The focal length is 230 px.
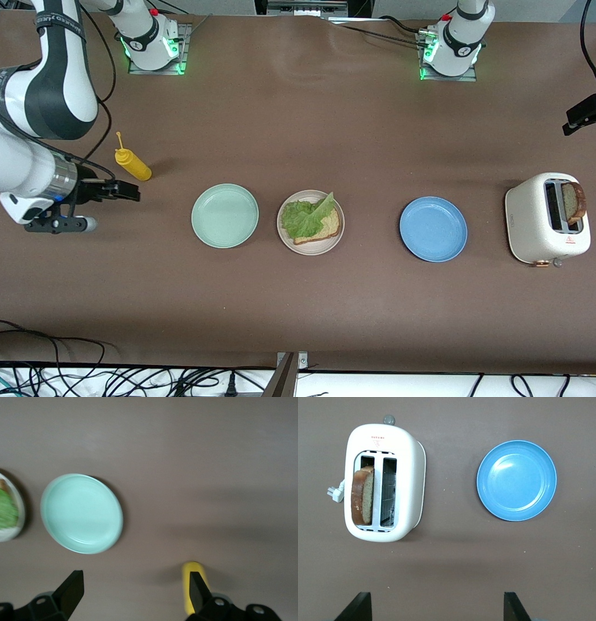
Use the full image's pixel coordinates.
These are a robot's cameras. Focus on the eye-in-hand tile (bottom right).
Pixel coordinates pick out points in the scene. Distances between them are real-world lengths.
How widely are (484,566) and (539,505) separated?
0.214 metres

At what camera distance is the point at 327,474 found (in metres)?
0.577

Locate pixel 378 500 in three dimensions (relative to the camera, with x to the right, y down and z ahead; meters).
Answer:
(-0.128, -0.016, 0.424)

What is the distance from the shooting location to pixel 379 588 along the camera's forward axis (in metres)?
0.611

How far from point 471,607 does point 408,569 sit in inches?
7.92

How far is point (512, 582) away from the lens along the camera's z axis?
60.2cm

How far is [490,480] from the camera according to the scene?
563 millimetres

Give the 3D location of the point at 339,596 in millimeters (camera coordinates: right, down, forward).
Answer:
(-294, 240, 615)

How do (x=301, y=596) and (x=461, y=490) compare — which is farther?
(x=301, y=596)

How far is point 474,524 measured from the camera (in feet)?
1.923

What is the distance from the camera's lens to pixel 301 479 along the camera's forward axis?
0.580m

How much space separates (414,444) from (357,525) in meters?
0.187

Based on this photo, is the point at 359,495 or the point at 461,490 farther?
the point at 461,490

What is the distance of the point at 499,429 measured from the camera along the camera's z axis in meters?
0.558

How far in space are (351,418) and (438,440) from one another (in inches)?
8.72

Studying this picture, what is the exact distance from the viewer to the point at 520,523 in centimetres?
58.4
